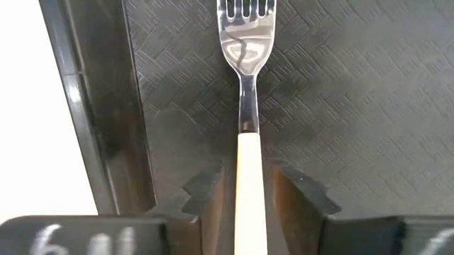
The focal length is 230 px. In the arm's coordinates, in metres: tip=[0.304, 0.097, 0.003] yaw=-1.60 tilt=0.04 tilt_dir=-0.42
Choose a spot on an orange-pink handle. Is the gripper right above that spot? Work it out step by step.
Orange-pink handle: pixel (248, 184)
Going straight down, the gripper lands at: (250, 169)
Error right in the image ≈ -0.002 m
Error up in the image ≈ -0.001 m
Image right, in the arm's axes = (cos(yaw), sin(yaw)) = (cos(-1.60), sin(-1.60)) = (-0.029, -1.000)
Image up, in the arm's axes = (-sin(yaw), cos(yaw)) = (1.000, -0.029)
Move = error right × image right + error up × image up = -0.002 × (-0.029, -1.000) + (-0.001) × (1.000, -0.029) = (-0.001, 0.002) m
Target = tip + move = (0.304, 0.097) + (-0.001, 0.002) = (0.303, 0.099) m
Distance to move = √((-0.001)² + 0.002²) = 0.002 m
Lined up (within 0.02 m)? 0.002 < 0.02, so yes
